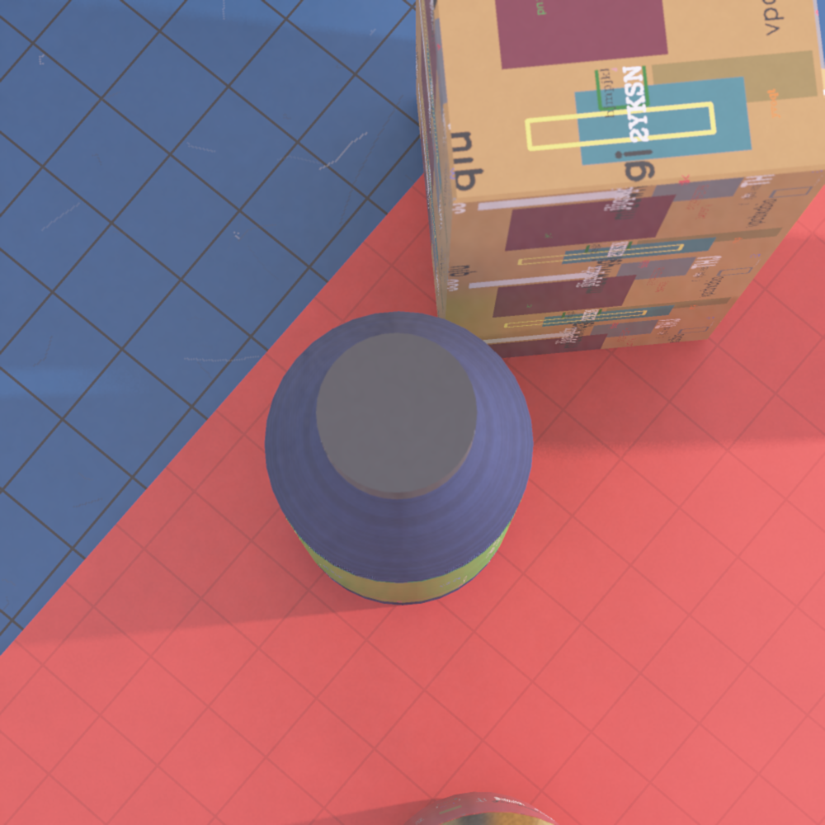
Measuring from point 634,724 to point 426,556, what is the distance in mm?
133

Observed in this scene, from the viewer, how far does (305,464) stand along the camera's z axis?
0.454 metres

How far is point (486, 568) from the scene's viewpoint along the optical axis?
22.82 inches

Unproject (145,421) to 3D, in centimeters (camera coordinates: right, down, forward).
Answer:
(-6.9, 0.2, 58.6)

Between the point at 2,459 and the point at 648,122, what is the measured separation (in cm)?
24.1

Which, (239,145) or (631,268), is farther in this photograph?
(239,145)

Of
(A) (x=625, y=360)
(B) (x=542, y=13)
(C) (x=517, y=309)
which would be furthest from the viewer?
(A) (x=625, y=360)

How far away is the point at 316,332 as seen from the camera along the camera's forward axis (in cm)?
58.8

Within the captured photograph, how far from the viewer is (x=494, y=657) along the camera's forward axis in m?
0.577

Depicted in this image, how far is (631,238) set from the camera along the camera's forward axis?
44.9cm

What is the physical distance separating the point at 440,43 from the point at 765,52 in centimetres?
5.8

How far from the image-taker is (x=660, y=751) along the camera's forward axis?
0.573 meters

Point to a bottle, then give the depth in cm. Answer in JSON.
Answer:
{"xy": [399, 454], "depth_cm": 42.3}

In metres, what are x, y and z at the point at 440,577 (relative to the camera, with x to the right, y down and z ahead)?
(0.006, 0.035, 0.486)

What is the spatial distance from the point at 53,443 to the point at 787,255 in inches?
7.70

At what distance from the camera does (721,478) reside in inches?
22.93

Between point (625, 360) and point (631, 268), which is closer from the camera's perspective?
point (631, 268)

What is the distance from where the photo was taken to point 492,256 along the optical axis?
45.4cm
